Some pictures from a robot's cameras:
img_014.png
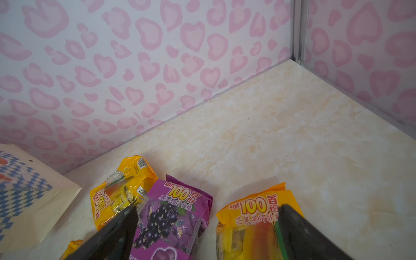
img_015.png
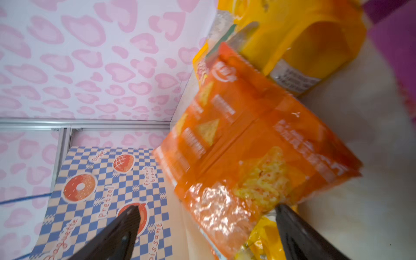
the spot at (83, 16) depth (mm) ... 287
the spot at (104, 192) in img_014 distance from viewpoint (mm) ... 364
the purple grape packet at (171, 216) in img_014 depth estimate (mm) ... 253
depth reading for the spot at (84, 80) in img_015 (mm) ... 427
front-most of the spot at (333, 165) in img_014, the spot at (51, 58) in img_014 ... spot at (333, 165) in img_014
